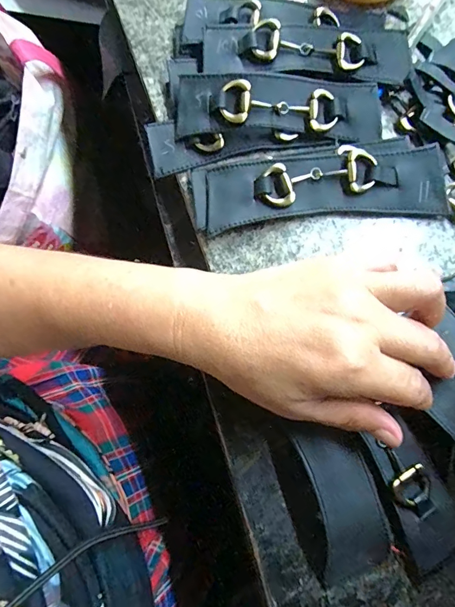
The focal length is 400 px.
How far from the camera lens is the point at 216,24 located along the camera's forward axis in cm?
26.2

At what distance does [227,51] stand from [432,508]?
0.309 metres

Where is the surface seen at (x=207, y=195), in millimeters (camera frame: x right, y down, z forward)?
(-13, -68, 250)

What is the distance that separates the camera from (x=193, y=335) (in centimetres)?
20.2

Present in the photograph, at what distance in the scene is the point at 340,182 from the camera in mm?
252

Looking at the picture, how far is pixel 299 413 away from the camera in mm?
201

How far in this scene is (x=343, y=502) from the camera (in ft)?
0.722

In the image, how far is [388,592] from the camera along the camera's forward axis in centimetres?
22.9

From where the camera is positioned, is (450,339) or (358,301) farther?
(450,339)

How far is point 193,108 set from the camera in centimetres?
25.6

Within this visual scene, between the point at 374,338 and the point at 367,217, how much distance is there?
0.104 m

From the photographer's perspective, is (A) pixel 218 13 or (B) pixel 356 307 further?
(A) pixel 218 13

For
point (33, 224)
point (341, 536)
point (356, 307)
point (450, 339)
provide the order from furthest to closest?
point (33, 224)
point (450, 339)
point (341, 536)
point (356, 307)

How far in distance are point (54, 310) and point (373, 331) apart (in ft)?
0.556

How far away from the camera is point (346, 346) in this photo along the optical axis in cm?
18.1

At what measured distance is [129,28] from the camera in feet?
0.927

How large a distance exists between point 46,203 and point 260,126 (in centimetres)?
22.8

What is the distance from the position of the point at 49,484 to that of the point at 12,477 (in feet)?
0.078

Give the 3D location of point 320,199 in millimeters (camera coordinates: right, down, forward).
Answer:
(59, -66, 252)

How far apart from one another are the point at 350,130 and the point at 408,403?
0.176m

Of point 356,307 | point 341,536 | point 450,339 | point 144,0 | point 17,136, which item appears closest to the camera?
point 356,307

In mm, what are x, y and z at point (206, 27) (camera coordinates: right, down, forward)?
(-14, -181, 261)

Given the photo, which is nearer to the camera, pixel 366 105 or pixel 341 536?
pixel 341 536
